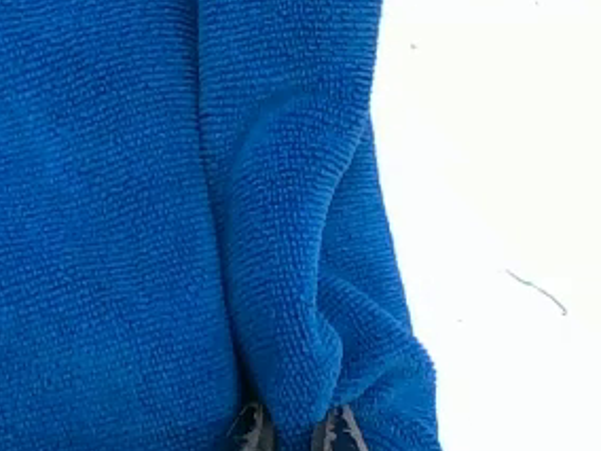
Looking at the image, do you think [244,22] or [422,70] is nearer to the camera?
[244,22]

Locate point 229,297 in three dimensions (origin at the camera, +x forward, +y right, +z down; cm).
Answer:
(14.4, -1.2, 1.3)

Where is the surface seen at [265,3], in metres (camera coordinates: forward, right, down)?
(0.142, -0.006, -0.037)

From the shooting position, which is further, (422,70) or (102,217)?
(422,70)

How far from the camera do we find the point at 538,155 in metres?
0.212

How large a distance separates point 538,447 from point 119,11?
135 millimetres

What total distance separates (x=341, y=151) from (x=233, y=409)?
4.9 centimetres

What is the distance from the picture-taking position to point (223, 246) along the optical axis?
14.5 centimetres

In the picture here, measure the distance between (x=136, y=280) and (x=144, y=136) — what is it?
0.025 meters

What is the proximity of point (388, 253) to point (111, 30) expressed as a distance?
0.208 ft

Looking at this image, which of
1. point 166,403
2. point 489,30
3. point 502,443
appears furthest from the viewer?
point 489,30

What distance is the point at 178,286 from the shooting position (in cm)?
14.1

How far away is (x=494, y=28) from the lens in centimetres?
21.3

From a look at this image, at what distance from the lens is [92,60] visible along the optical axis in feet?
0.471

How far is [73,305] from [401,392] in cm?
6.0

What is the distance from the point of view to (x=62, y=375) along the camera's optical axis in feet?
0.430

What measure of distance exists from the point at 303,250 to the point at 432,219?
60 millimetres

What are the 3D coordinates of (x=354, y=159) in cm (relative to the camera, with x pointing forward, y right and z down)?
(15.8, 1.0, -1.2)

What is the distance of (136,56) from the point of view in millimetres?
146

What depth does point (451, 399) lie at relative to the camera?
0.607 feet

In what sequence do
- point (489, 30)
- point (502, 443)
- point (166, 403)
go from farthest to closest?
1. point (489, 30)
2. point (502, 443)
3. point (166, 403)

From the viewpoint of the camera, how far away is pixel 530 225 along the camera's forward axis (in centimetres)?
20.6
